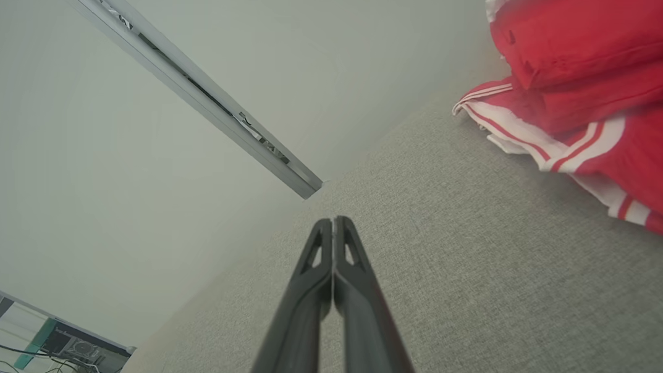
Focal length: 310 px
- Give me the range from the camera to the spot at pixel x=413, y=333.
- Roughly 18.6 cm.
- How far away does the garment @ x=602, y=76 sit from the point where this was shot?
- Its depth is about 18.4 cm.
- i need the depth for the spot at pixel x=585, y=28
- 19.4 cm, roughly.
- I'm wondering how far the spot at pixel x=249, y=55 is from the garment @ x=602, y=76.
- 58.3 cm
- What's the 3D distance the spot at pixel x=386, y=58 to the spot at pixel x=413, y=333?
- ~56.5 cm
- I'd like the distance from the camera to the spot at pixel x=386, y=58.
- The spot at pixel x=386, y=58 sits about 62.7 cm away.
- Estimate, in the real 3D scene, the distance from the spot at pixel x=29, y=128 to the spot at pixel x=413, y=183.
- Somewhere around 84.4 cm.
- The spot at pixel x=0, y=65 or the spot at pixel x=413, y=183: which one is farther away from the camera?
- The spot at pixel x=0, y=65 is the more distant one.
